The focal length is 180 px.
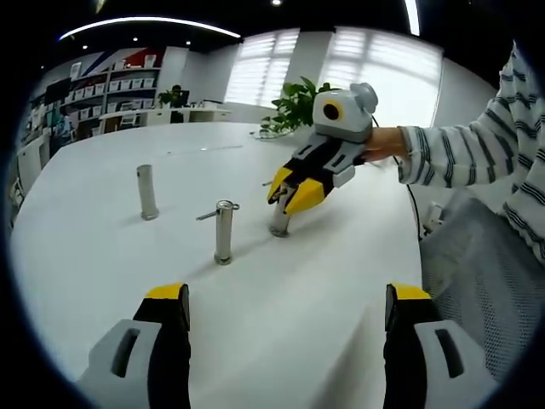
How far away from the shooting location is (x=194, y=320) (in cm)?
10.4

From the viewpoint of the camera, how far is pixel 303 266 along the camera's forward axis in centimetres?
18.4

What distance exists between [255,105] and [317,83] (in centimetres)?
139.8

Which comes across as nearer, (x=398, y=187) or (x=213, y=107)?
(x=398, y=187)

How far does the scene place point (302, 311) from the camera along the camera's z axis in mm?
136

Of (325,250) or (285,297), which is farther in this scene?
(325,250)

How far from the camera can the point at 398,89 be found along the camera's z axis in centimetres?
160.1

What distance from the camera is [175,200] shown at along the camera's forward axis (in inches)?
8.82

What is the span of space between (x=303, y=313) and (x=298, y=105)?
837 mm

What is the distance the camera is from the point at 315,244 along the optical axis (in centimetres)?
22.1

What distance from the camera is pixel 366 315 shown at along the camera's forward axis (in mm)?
140

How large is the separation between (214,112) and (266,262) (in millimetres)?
3289

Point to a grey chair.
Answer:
[476, 281]

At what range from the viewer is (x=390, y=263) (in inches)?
8.54

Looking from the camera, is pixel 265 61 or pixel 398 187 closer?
pixel 398 187

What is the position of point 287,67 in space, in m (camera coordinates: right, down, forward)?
(0.059, -2.481, 2.480)

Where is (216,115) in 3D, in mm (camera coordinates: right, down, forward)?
(-1199, -1648, 2746)

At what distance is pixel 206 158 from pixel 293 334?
0.41m
